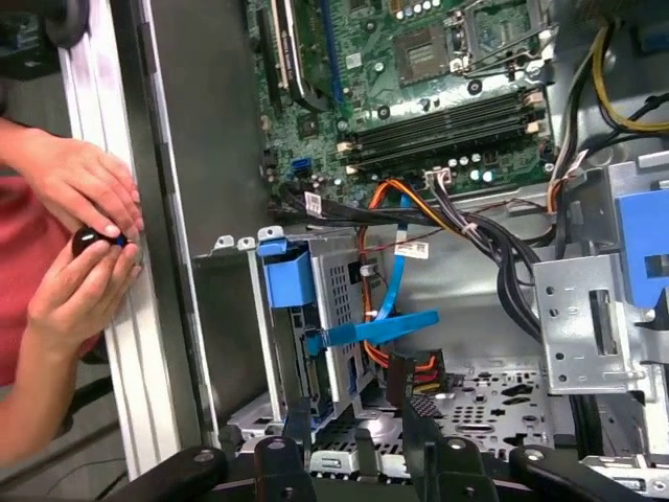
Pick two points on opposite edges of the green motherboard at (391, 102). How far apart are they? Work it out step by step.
Physical span ≈ 25.0 cm
Opposite edges: (259, 102), (545, 102)
Span in pixels = 545 - 259 = 286 px
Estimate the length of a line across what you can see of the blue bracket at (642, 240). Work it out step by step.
Physical span ≈ 4.5 cm
Opposite edges: (642, 194), (642, 306)
Span in pixels = 306 - 194 = 112 px
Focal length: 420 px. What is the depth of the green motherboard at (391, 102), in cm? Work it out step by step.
Distance = focal length * physical span / span in pixels = 420 * 25.0 / 286 = 36.7 cm
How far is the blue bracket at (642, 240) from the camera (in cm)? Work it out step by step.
Distance = focal length * physical span / span in pixels = 420 * 4.5 / 112 = 16.9 cm
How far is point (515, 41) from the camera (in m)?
0.294
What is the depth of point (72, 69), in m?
0.531
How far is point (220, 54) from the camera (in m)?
0.347
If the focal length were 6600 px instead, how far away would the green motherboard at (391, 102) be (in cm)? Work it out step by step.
Distance = focal length * physical span / span in pixels = 6600 * 25.0 / 286 = 576.9 cm
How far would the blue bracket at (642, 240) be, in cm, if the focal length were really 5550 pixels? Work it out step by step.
Distance = focal length * physical span / span in pixels = 5550 * 4.5 / 112 = 223.0 cm
